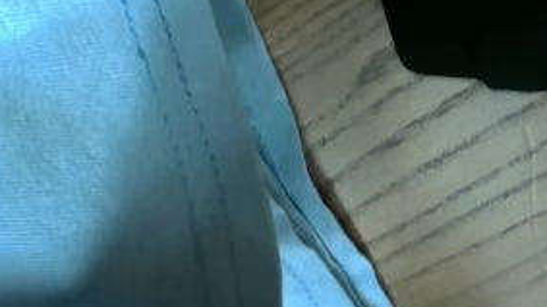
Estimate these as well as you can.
### How far apart, point to point, are point <29, 136> and point <379, 149>, in centimeters? Number only.
8

### Looking at this photo, what's the depth of point <159, 232>, in centimeters? Number only.
15

### How much distance lies between point <346, 149> and point <406, 194>, point to point, in centimeters? Number only.
2

### Find the distance between point <29, 136> and the camera. Use centimeters. Number only.
14

